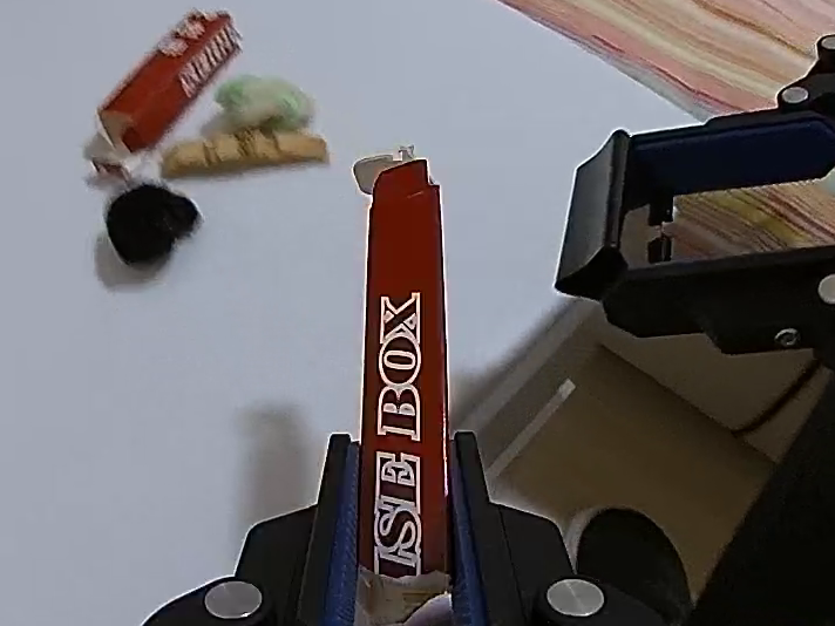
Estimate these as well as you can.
Prompt: Which half of the photo could be discarded by mistake without losing the black fuzzy ball near (148,218), right or left?
Response: Right.

Prompt: In a mirror-image copy of the picture, is the dark shoe near (617,546) farther left than the black fuzzy ball near (148,218)?
Response: Yes.

Prompt: Of the two sideways gaps around the dark shoe near (617,546), is the gap to the left border the smaller one?
Response: No.

